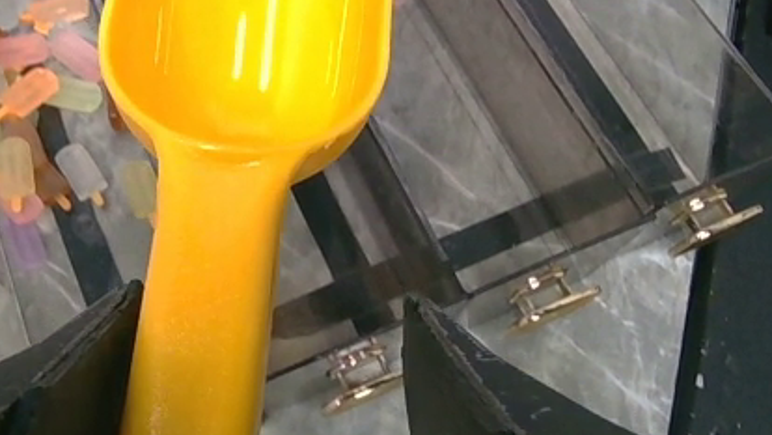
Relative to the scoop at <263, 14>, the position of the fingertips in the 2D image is lower.
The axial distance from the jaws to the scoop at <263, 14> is 7 centimeters.
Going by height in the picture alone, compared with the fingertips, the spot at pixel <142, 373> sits lower.
